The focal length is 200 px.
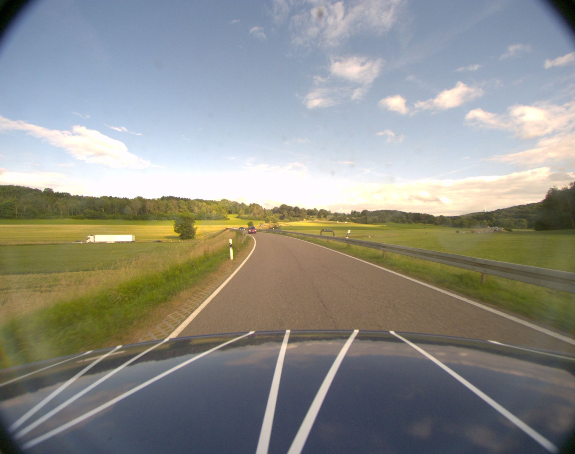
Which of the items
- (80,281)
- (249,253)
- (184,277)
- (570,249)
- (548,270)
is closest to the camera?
(184,277)

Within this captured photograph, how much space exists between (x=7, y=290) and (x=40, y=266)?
46.2 feet

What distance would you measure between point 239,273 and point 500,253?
195 ft

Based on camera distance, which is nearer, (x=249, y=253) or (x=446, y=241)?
(x=249, y=253)

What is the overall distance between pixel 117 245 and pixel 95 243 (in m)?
17.1

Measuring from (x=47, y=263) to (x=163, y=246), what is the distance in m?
33.8

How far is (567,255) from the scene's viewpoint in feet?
125

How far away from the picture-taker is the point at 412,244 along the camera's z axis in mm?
66004

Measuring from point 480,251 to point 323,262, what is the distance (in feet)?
184

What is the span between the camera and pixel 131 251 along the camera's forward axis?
5436 cm

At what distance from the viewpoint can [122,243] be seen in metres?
78.1

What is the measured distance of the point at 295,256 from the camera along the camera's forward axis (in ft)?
37.3

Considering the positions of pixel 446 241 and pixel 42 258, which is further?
pixel 446 241

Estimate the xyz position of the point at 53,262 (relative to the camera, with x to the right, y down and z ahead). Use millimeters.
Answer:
(-39058, 5541, 33525)

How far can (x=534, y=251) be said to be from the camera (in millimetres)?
44092

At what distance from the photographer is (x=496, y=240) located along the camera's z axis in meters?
67.1

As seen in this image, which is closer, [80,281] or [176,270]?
[176,270]

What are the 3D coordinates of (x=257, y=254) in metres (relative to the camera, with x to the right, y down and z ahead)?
(-1.98, 1.60, 12.90)

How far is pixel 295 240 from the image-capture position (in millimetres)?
23700

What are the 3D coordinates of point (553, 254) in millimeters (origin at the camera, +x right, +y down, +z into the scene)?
(51441, 4923, 39206)

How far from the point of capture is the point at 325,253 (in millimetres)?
12068

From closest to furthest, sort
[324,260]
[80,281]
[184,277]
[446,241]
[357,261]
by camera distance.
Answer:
1. [184,277]
2. [357,261]
3. [324,260]
4. [80,281]
5. [446,241]

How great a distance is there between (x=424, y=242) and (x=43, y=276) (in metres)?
90.7
